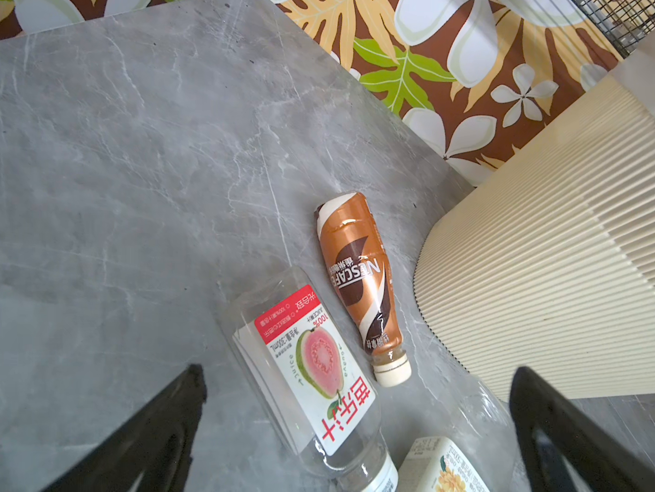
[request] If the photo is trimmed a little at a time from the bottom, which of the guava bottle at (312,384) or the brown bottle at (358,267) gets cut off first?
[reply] the guava bottle
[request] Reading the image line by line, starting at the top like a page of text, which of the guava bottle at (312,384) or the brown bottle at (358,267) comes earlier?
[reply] the brown bottle
